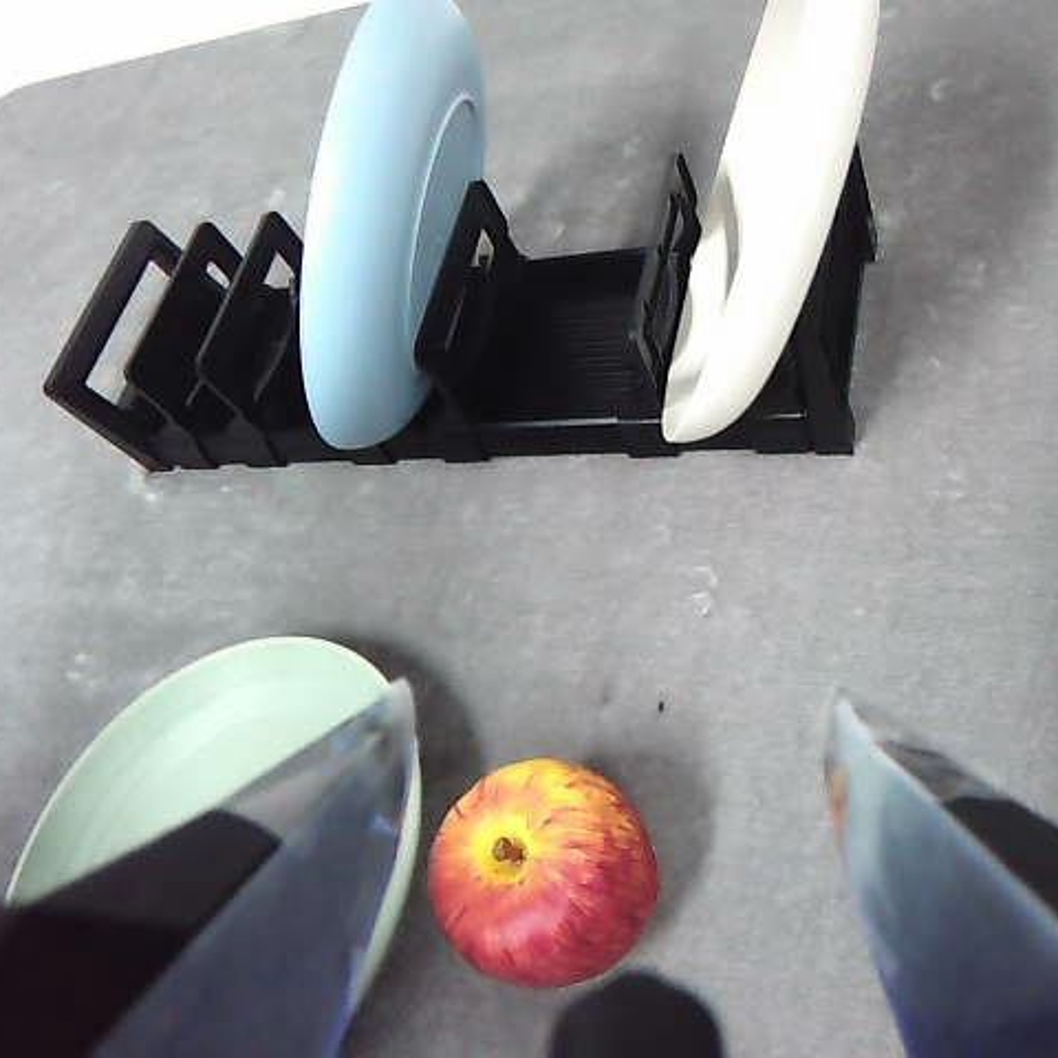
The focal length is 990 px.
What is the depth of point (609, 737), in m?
0.390
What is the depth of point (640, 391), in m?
0.427
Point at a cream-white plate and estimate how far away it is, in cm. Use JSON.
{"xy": [783, 201], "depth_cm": 28.5}
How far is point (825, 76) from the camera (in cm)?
27.7
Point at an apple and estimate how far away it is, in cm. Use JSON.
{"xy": [543, 869], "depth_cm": 30.7}
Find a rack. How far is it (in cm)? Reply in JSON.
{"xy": [538, 364], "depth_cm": 49.3}
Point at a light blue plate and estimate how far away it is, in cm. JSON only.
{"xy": [393, 210], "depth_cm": 35.4}
